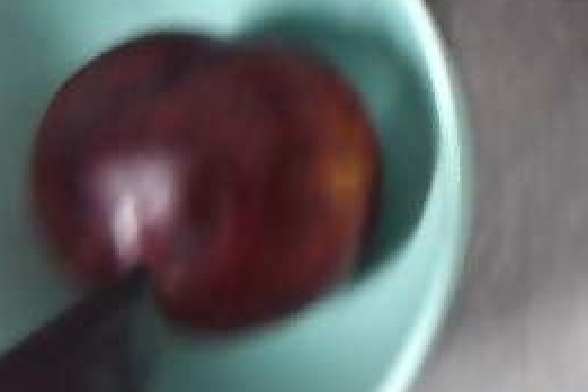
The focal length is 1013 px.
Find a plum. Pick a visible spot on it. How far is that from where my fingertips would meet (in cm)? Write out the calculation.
Where the fingertips would meet: pixel (398, 297), depth ~ 12.3 cm
Plum: pixel (206, 176), depth ~ 17.2 cm
Forward = object depth - fingertip depth = 17.2 - 12.3 = 4.9 cm
Right of the fingertips ~ -3.2 cm
Down from the fingertips ~ -0.9 cm
Distance = sqrt(forward**2 + right**2 + down**2) = sqrt(4.9**2 + (-3.2)**2 + (-0.9)**2) = 5.9 cm
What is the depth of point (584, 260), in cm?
20.3
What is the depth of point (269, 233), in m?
0.175
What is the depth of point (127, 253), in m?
0.173
